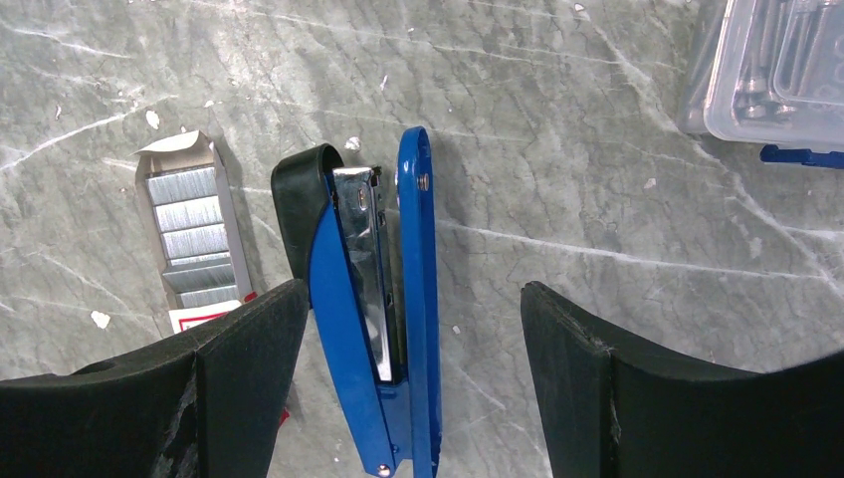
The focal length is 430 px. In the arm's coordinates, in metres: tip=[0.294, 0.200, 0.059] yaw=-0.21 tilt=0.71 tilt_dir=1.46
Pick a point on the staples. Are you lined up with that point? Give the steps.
Staples: at (193, 239)
Going straight down, the gripper lands at: (418, 279)
Error right in the picture ~ -0.107 m
Error up in the picture ~ 0.010 m
Picture right, in the arm's axes = (cos(yaw), sin(yaw)) = (cos(-0.21), sin(-0.21)) = (0.978, -0.208)
Picture up, in the arm's axes = (-sin(yaw), cos(yaw)) = (0.208, 0.978)
Move = error right * picture right + error up * picture up = -0.107 * (0.978, -0.208) + 0.010 * (0.208, 0.978) = (-0.103, 0.032) m
New position = tip + move = (0.294, 0.200) + (-0.103, 0.032) = (0.191, 0.232) m
Distance to move = sqrt((-0.103)**2 + 0.032**2) = 0.108 m
Lined up (within 0.02 m)? 0.108 >= 0.02, so no
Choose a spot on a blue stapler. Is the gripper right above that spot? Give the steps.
Blue stapler: at (344, 299)
Going straight down, the gripper lands at: (418, 279)
Error right in the picture ~ -0.031 m
Error up in the picture ~ -0.011 m
Picture right, in the arm's axes = (cos(yaw), sin(yaw)) = (cos(-0.21), sin(-0.21)) = (0.978, -0.208)
Picture up, in the arm's axes = (-sin(yaw), cos(yaw)) = (0.208, 0.978)
Move = error right * picture right + error up * picture up = -0.031 * (0.978, -0.208) + (-0.011) * (0.208, 0.978) = (-0.033, -0.004) m
New position = tip + move = (0.294, 0.200) + (-0.033, -0.004) = (0.261, 0.196) m
Distance to move = sqrt((-0.033)**2 + (-0.004)**2) = 0.033 m
Lined up (within 0.02 m)? 0.033 >= 0.02, so no
